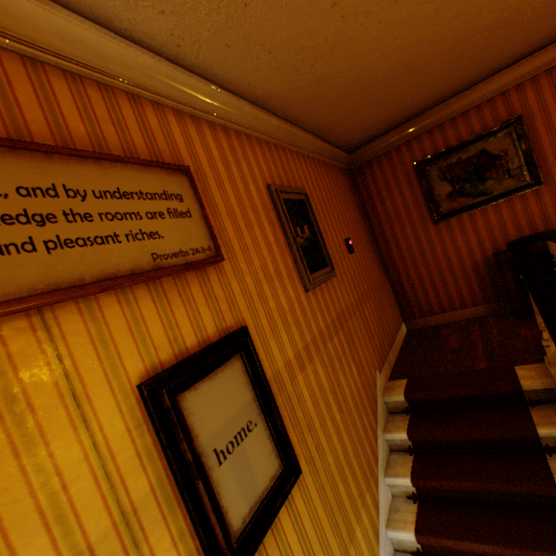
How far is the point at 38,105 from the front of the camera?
1329mm

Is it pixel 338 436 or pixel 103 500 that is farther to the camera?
pixel 338 436

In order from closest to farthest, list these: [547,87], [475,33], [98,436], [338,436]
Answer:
[98,436] → [338,436] → [475,33] → [547,87]

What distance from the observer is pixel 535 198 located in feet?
13.7

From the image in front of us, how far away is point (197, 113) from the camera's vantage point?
2.16m

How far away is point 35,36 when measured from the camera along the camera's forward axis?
135cm

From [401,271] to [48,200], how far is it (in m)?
5.02

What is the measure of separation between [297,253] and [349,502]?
203 centimetres

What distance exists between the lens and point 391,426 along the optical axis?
10.7 feet

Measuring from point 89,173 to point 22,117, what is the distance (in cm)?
31

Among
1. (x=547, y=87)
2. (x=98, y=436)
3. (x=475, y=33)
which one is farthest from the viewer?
(x=547, y=87)

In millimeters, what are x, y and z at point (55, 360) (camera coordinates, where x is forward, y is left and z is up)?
(1097, 783, -293)

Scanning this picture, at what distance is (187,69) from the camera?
6.78 ft

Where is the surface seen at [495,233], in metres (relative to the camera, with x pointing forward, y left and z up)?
(4.45, -3.21, 0.64)

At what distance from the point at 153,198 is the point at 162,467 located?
1224 millimetres

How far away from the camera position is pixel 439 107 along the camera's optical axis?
173 inches

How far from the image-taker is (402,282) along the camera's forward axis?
5.23 m

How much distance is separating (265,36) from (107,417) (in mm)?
2327

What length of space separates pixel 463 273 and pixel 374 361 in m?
2.32

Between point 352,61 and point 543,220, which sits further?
point 543,220

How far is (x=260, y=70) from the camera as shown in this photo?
2332 millimetres

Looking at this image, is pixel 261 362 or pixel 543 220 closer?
pixel 261 362

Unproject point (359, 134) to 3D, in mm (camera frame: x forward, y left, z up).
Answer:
(4473, -1192, 2066)
